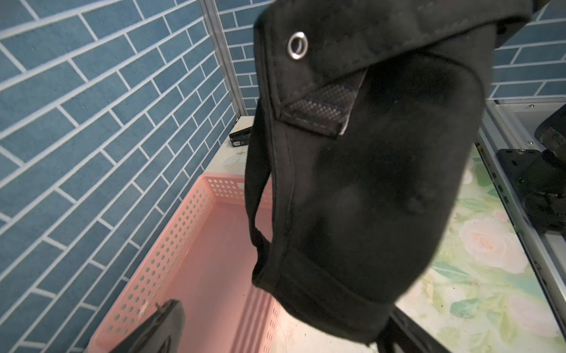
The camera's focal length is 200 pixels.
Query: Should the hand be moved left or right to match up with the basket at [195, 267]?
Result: left
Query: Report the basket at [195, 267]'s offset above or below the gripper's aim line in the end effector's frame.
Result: down: 23.6 centimetres
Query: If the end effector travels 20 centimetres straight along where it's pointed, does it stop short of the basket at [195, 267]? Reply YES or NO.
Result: YES
